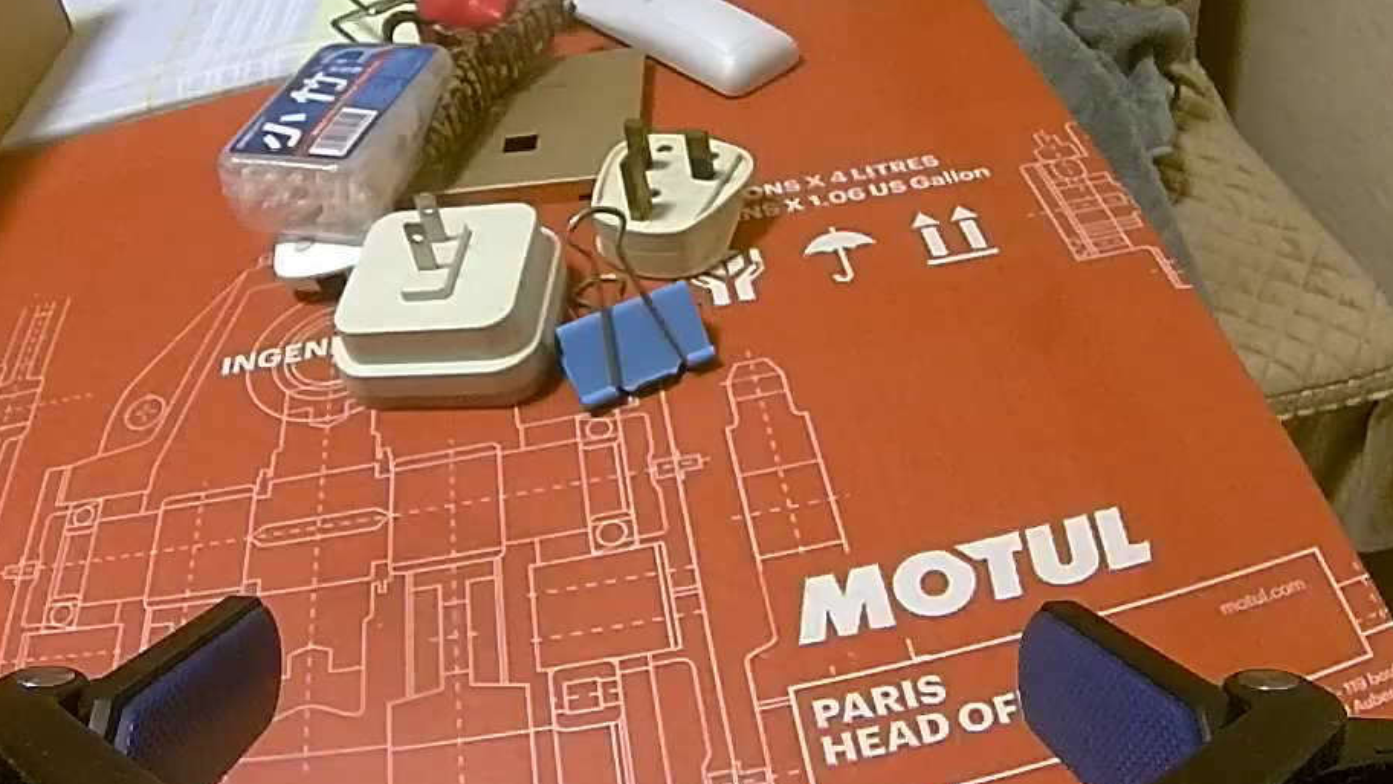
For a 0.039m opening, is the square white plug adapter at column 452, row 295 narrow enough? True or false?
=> False
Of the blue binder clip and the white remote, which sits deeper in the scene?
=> white remote
